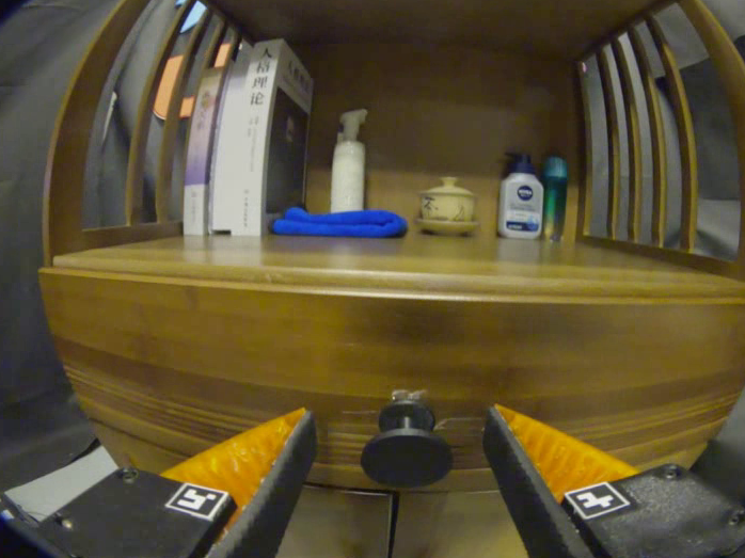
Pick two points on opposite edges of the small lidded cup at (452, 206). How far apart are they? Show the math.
True span ≈ 6.9 cm
Edges: (420, 204), (475, 208)
Span in the image = √((475 − 420)² + (208 − 204)²) = 55 px
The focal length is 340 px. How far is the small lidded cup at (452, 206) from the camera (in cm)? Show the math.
Depth = focal length × true span ÷ span in the image = 340 × 6.9 ÷ 55 = 42.7 cm
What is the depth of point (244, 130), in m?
0.303
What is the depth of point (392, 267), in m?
0.173
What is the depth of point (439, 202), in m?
0.407
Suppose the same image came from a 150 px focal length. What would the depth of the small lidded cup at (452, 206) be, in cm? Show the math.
Depth = focal length × true span ÷ span in the image = 150 × 6.9 ÷ 55 = 18.8 cm
